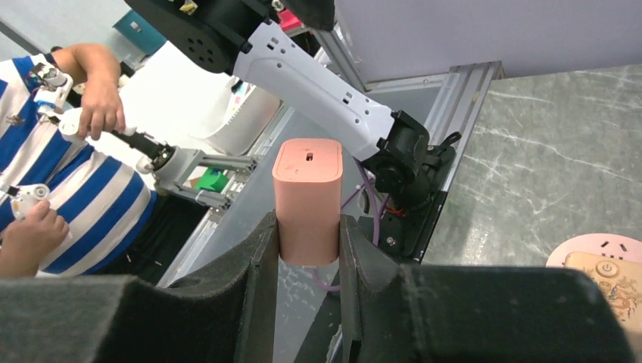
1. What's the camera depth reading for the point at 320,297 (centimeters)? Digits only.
49.8
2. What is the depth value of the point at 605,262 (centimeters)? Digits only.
26.7
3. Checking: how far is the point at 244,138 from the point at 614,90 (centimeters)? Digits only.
103.1
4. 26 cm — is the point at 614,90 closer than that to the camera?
No.
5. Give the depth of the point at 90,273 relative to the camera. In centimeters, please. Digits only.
97.2
